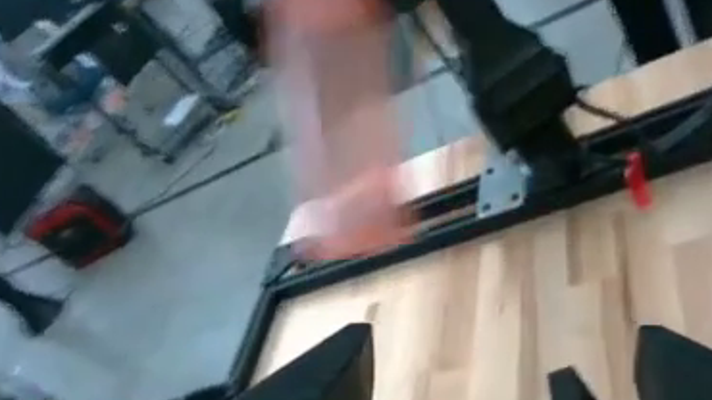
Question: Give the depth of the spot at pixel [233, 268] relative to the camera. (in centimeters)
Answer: 285 cm

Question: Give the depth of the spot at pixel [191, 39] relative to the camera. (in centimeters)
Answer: 464 cm

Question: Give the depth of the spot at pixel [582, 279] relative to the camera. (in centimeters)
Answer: 49 cm

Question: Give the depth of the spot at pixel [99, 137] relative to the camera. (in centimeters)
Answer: 505 cm

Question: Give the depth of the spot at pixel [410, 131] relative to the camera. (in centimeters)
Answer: 268 cm

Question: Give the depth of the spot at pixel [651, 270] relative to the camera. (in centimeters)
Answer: 45 cm

